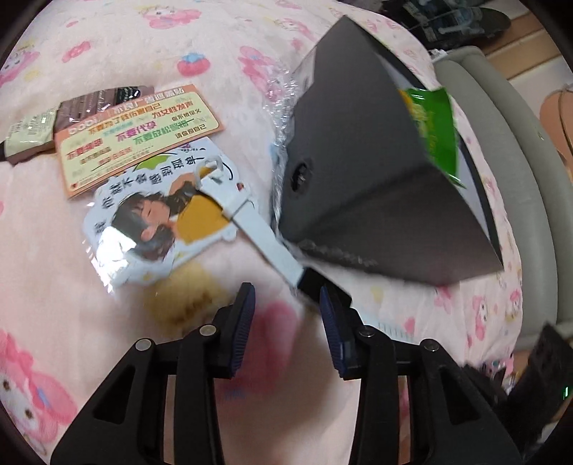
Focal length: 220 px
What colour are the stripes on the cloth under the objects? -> The cloth isn't striped; it is pale with a pink floral pattern.
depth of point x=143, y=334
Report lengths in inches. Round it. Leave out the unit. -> 3
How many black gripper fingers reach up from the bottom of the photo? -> There are two black gripper fingers.
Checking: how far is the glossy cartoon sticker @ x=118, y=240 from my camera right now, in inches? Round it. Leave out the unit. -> 3
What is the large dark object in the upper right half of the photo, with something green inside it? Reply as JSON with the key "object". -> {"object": "dark grey box"}
